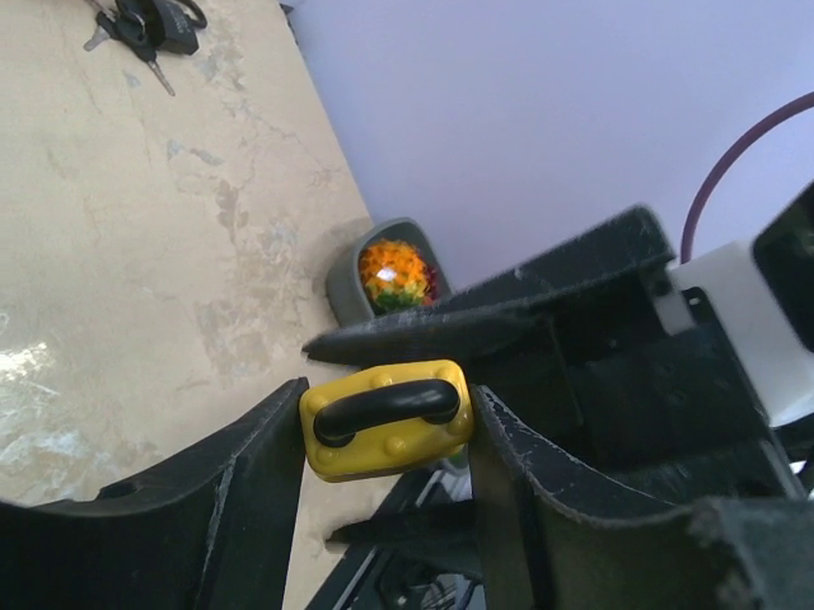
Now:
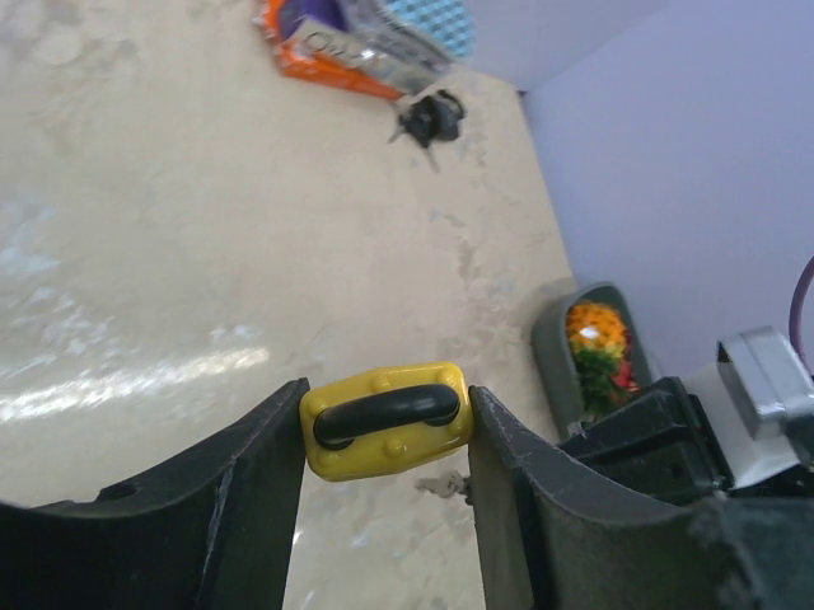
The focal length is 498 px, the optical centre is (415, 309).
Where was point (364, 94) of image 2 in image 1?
out of view
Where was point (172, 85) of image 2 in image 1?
out of view
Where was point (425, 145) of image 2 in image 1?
[148, 58]
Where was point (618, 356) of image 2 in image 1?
[420, 295]
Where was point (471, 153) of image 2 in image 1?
[221, 73]
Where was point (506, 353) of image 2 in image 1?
[296, 310]
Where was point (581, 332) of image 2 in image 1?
[378, 274]
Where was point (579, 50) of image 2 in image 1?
out of view
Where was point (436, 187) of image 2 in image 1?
[173, 114]
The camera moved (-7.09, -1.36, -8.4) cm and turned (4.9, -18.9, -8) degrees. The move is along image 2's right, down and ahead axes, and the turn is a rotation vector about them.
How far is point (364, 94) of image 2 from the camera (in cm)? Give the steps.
Same point in image 1: out of view, so can't triangulate
Depth by eye: about 59.8 cm
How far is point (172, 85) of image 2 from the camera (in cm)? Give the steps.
Same point in image 1: out of view, so can't triangulate
Depth by eye: about 42.6 cm
